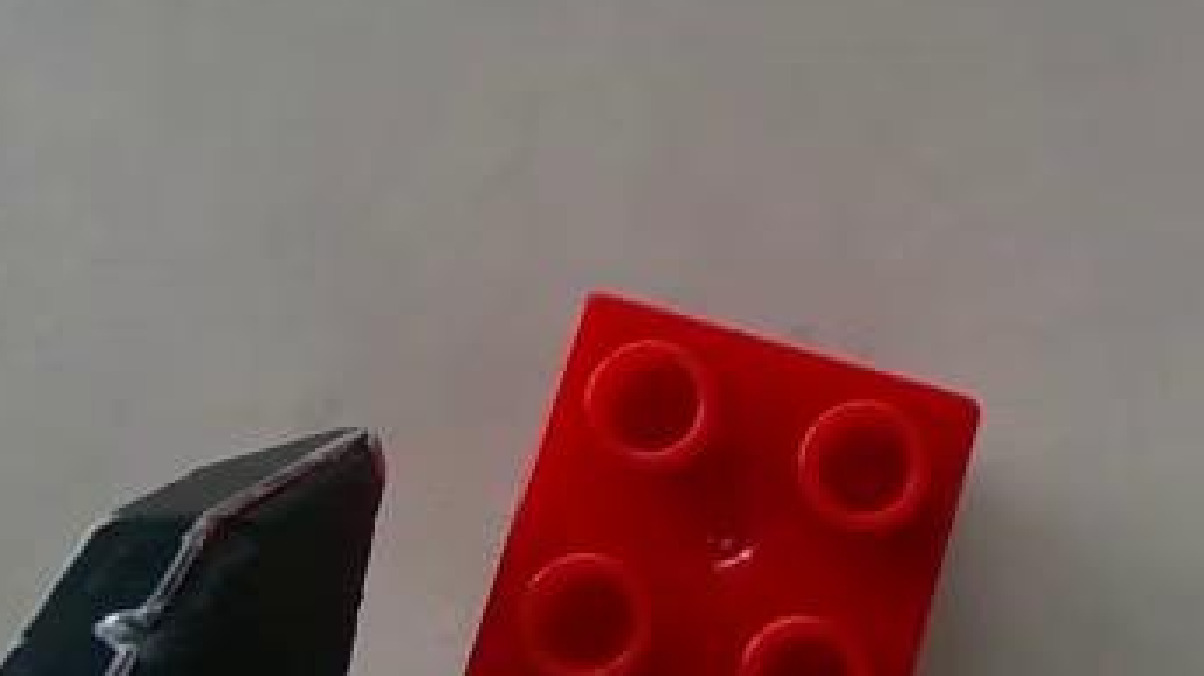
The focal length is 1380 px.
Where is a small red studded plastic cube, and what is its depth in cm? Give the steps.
Location: (733, 551)
Edge pixels: (523, 492), (930, 609)
Apparent size = √((930 − 523)² + (609 − 492)²) = 423 px
Actual size ≈ 3.2 cm
Depth = focal length × actual size / apparent size = 1380 × 3.2 / 423 = 10.4 cm
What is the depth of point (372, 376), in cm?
13.7
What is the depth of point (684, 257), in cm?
14.0
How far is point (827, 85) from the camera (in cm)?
14.5
